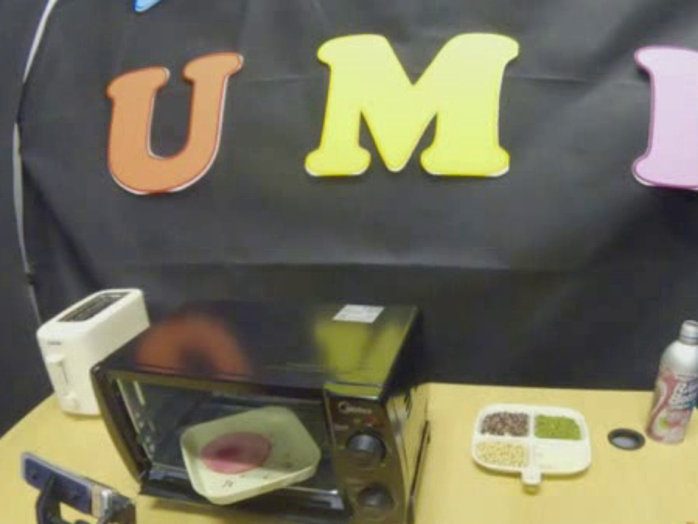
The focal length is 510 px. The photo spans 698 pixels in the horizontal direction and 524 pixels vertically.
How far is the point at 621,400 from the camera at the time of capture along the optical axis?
650 mm

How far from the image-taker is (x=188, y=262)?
85.6 centimetres

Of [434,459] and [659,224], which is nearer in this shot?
[434,459]

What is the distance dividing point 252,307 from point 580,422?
18.70 inches

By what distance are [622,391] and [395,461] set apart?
0.479 m

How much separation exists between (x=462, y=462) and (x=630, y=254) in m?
0.451

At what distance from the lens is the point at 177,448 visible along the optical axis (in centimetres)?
55.6

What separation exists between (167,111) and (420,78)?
45.5 centimetres

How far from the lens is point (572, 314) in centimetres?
73.1

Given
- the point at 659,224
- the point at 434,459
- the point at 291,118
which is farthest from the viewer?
the point at 291,118

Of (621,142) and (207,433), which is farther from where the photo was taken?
(621,142)

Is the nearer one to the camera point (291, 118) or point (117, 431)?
point (117, 431)

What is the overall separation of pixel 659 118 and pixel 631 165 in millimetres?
103

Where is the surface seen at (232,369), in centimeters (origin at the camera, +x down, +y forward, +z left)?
(10.7, 45.8, 11.6)

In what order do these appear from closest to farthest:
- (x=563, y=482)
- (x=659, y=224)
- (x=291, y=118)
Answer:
(x=563, y=482) → (x=659, y=224) → (x=291, y=118)

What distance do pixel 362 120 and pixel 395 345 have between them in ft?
1.551

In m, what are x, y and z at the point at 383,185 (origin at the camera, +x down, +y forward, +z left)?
(-0.136, 0.787, -0.049)

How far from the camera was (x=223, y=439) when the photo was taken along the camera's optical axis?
52.9 cm

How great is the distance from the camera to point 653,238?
675 millimetres

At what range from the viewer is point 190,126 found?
835mm

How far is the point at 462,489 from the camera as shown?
504mm

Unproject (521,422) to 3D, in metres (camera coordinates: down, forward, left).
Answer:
(0.244, 0.604, -0.225)

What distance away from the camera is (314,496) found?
1.548ft
